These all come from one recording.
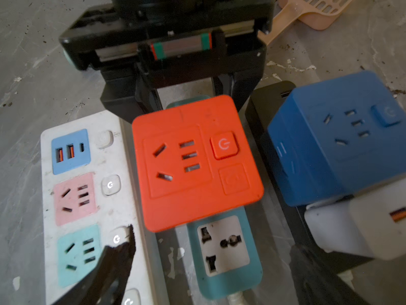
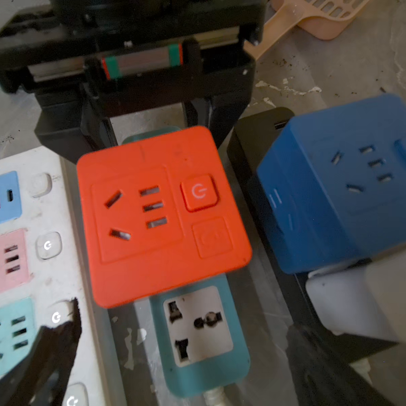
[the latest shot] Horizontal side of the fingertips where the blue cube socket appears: right
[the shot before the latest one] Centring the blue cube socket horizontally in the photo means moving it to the left.
